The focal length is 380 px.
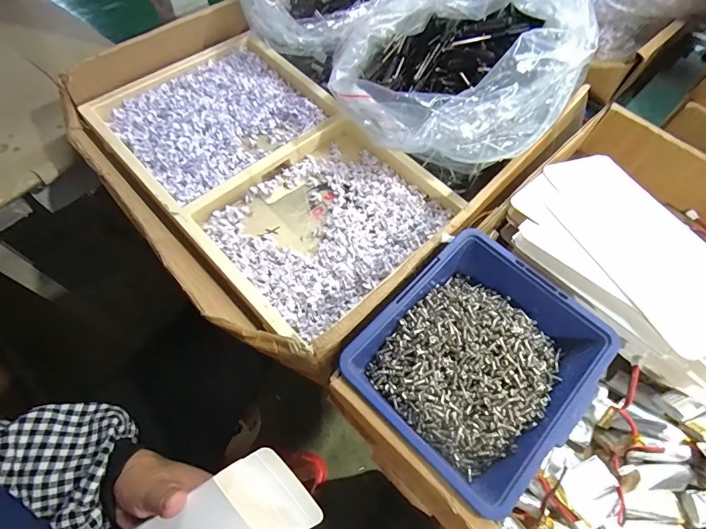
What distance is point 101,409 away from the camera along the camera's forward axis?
32.9cm

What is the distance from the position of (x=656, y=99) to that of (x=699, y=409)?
399mm

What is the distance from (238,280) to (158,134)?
0.546 feet

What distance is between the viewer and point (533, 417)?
228 mm

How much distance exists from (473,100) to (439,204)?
0.09 m

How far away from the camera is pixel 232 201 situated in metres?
0.34

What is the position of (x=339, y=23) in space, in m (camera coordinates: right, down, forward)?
(-0.012, -0.225, 0.355)

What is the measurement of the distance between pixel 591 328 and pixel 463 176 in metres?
0.16

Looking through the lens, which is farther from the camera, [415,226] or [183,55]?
[183,55]

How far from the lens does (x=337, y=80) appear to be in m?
0.33

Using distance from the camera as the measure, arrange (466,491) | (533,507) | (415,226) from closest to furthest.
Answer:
(466,491), (533,507), (415,226)

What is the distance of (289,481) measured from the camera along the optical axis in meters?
0.27

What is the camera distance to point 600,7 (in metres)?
0.47

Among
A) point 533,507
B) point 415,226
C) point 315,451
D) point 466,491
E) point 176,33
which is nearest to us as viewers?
point 466,491

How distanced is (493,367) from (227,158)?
0.29 meters

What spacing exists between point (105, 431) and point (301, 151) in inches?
11.50

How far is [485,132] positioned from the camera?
0.30 meters

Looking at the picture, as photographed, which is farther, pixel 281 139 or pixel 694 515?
pixel 281 139

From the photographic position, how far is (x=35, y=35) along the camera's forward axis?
1.507ft

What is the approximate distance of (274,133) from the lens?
380 millimetres

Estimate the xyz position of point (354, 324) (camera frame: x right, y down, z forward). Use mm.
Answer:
(1, 40, 250)

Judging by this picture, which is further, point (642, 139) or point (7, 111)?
point (7, 111)

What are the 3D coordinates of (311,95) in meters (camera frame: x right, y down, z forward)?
(-0.044, -0.176, 0.398)
